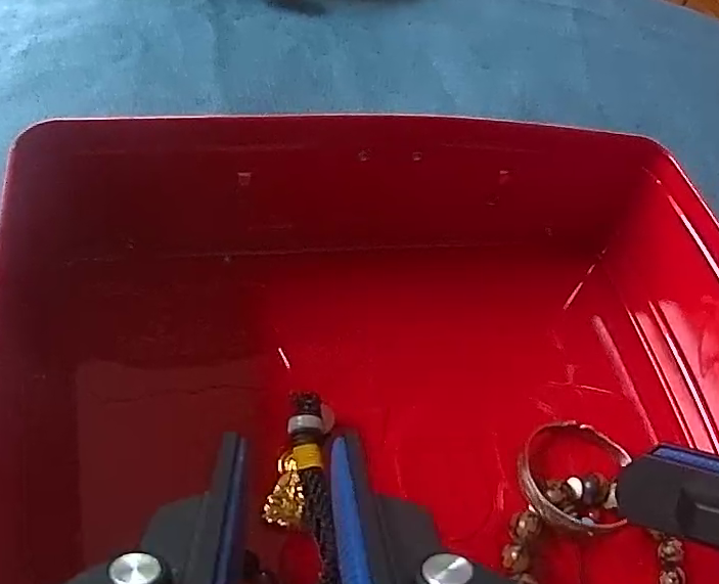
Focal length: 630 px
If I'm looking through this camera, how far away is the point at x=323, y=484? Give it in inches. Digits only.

7.2

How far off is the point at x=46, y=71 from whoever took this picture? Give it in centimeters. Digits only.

28.1

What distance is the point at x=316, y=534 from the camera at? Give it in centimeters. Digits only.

17.7

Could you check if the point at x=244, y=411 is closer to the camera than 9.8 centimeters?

no

